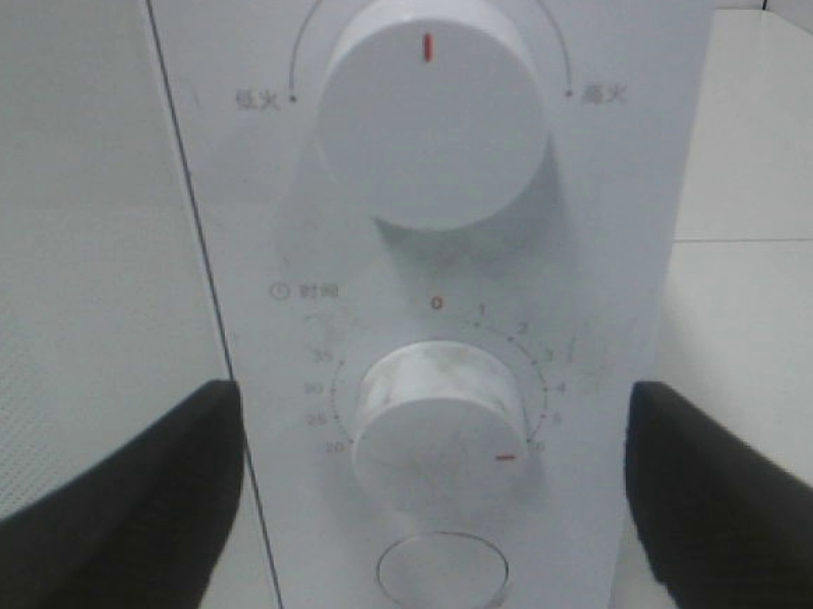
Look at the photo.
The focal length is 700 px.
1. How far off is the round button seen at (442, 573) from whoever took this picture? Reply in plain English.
The estimated depth of the round button seen at (442, 573) from the camera is 0.200 metres.
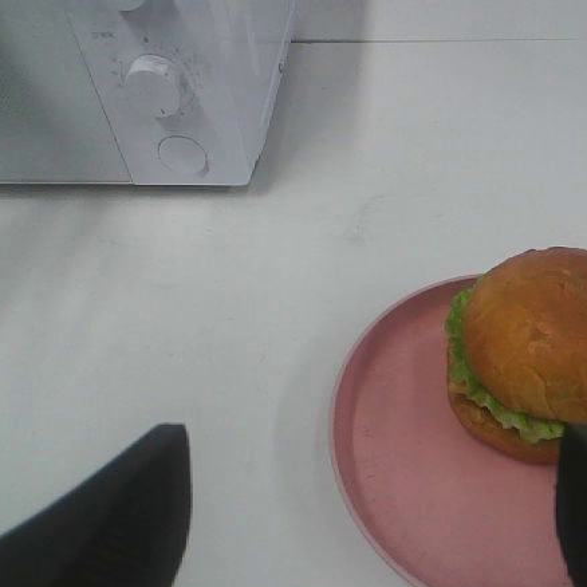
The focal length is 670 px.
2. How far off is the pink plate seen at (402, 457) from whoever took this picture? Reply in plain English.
The estimated depth of the pink plate seen at (402, 457) from the camera is 0.380 metres.
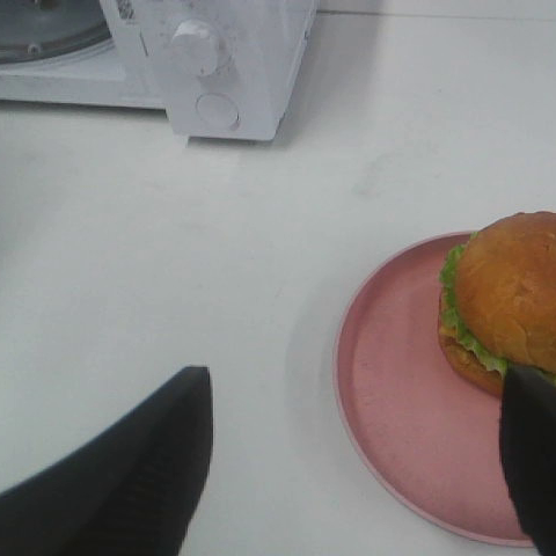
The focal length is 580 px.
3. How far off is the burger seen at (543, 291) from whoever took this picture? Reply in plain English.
The estimated depth of the burger seen at (543, 291) from the camera is 0.299 metres.
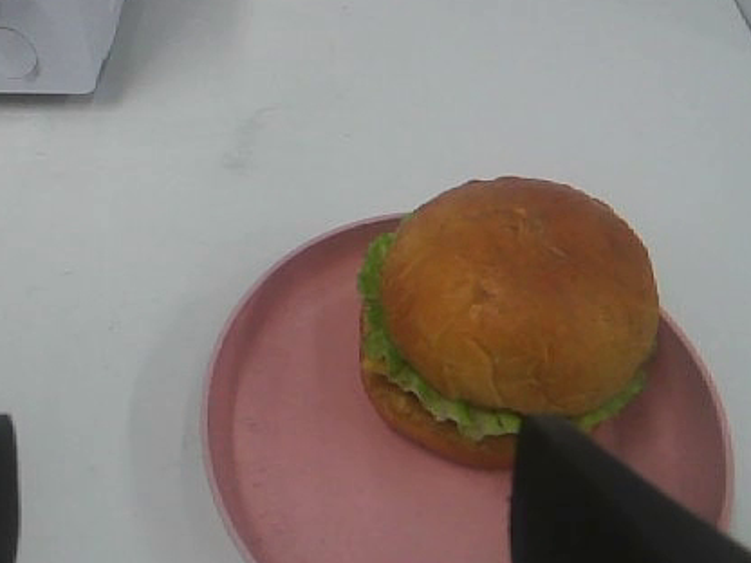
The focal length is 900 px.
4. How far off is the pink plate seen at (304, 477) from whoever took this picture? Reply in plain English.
The estimated depth of the pink plate seen at (304, 477) from the camera is 0.375 metres.
